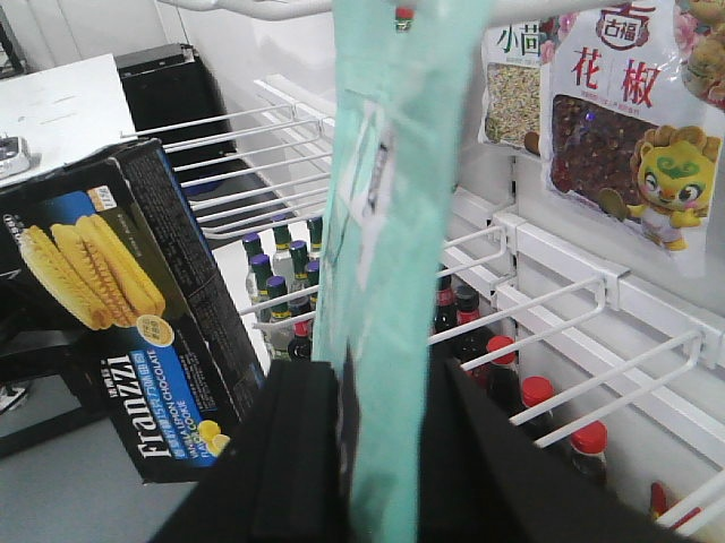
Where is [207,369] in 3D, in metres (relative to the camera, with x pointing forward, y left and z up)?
(0.296, 0.081, -0.062)

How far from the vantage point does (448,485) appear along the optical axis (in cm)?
8.2

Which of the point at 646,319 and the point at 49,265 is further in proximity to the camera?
the point at 646,319

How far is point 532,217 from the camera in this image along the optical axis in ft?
1.932

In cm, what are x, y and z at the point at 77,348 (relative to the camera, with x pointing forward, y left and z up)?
(30.1, 15.2, -5.2)

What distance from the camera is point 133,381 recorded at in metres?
0.309

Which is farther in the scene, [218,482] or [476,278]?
[476,278]

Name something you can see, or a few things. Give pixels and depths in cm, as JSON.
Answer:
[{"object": "box", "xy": [119, 322], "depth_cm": 29.2}]

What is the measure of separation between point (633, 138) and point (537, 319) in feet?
1.045

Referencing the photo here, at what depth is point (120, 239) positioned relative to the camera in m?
0.268

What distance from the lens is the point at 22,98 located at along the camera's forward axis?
194.8 cm

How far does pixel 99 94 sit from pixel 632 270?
1.758 metres

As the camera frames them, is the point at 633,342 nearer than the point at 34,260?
No

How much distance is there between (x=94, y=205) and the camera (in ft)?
0.863

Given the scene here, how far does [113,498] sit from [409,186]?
1627 mm

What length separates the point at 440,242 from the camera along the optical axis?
0.255ft

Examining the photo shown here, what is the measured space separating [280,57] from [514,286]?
0.776 meters

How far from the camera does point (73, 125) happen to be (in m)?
1.547
